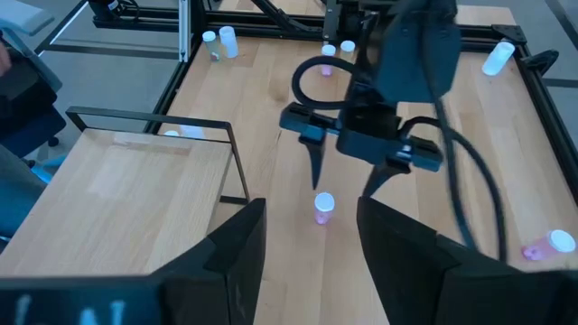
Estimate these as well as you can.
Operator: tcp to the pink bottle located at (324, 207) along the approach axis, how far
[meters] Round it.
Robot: 0.26 meters.
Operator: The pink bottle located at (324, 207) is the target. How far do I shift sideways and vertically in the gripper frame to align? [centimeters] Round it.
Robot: 4 centimeters right / 14 centimeters down.
